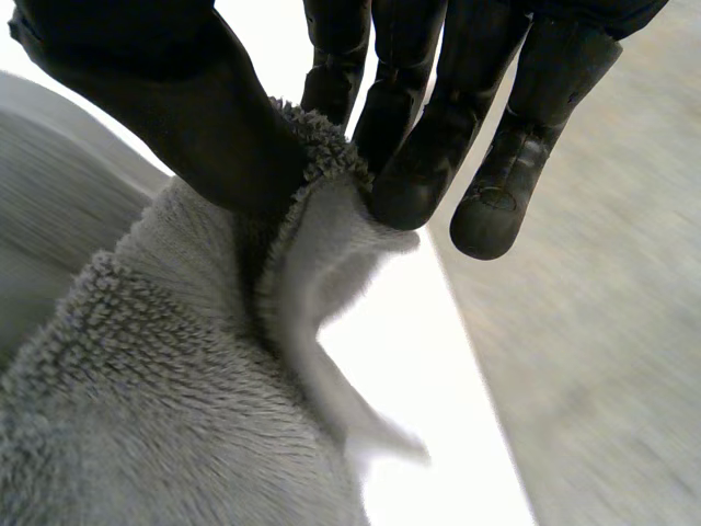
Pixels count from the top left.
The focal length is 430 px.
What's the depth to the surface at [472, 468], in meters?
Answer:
0.472 m from the camera.
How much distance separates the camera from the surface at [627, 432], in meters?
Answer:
I'd estimate 0.510 m.
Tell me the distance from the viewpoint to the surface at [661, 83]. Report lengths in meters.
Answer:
About 0.605 m.
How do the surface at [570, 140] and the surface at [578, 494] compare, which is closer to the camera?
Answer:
That would be the surface at [578, 494].
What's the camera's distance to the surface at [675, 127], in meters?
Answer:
Somewhere near 0.577 m.
